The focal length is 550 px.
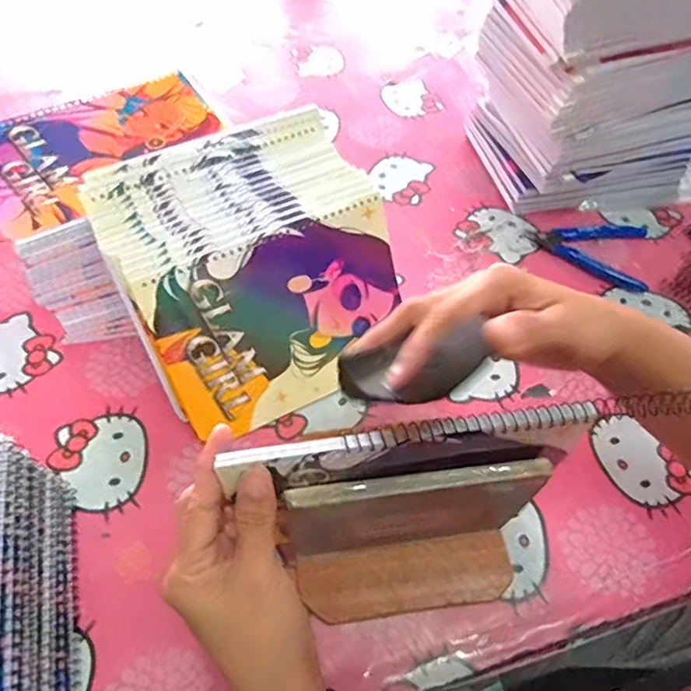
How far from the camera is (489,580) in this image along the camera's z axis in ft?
1.255

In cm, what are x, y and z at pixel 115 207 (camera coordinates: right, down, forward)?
(-16.8, -10.1, 40.3)

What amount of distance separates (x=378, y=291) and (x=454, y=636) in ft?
0.855

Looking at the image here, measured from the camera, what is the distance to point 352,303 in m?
0.457

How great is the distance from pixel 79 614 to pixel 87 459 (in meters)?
0.113

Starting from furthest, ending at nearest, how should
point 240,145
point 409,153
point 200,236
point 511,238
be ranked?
1. point 409,153
2. point 511,238
3. point 240,145
4. point 200,236

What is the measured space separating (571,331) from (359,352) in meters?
0.110

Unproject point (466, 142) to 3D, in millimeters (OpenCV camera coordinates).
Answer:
(145, -243, 658)

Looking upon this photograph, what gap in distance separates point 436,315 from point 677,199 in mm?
492

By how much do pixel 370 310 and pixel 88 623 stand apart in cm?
30.4

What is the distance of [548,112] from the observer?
48.7cm

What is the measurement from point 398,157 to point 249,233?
0.311 meters

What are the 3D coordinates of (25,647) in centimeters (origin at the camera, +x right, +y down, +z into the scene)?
(-17.3, 16.3, 29.7)

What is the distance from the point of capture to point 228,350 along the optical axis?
42.0cm

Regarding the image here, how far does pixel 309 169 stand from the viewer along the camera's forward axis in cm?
43.5

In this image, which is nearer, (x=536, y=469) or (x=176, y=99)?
(x=536, y=469)

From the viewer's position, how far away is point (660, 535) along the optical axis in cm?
40.6

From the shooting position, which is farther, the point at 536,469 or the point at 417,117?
the point at 417,117

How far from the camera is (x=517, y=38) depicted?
0.495m

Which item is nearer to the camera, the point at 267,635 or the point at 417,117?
the point at 267,635

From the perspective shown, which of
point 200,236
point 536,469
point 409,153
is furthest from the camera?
point 409,153

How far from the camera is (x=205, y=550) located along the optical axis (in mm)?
271

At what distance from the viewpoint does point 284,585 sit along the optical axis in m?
0.265
